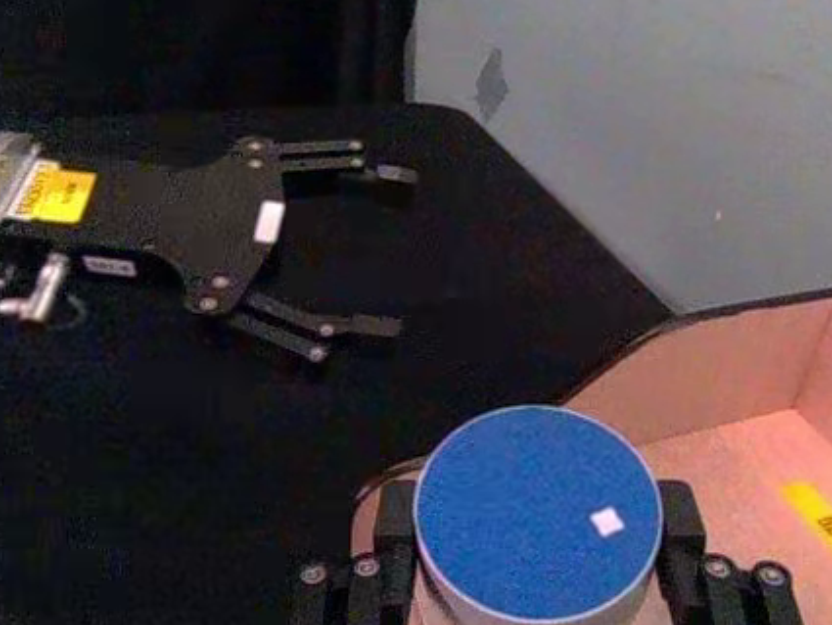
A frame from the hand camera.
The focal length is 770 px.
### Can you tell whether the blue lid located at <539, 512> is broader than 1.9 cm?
yes

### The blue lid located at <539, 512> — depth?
around 0.145 m

